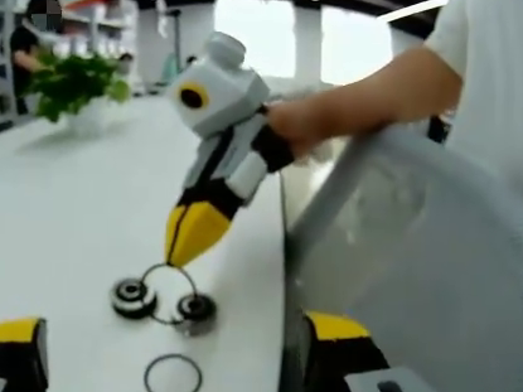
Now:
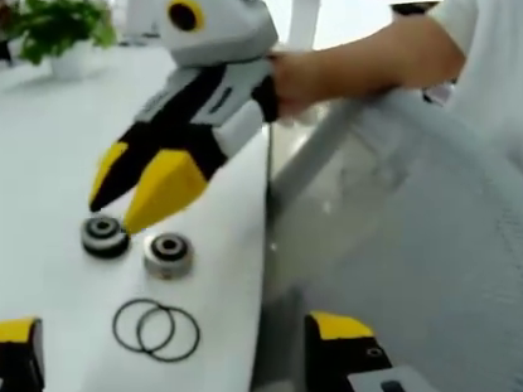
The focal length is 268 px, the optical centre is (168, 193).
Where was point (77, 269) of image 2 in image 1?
[108, 328]
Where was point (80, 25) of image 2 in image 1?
[94, 82]
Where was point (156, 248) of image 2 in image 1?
[183, 309]
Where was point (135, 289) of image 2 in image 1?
[164, 346]
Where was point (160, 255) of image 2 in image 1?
[186, 314]
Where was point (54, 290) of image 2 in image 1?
[88, 349]
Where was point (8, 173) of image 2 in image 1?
[35, 235]
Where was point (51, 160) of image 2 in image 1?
[76, 223]
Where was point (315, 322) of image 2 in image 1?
on the gripper
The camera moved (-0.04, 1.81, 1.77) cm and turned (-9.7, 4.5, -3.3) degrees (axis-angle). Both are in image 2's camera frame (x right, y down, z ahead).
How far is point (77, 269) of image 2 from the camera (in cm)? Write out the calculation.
Match in image 1: (108, 328)
Lens distortion: too large to triangulate
Estimated depth: about 21.0 cm
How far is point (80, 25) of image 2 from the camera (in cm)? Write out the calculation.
Match in image 1: (94, 82)
Lens distortion: too large to triangulate
Estimated depth: about 63.7 cm
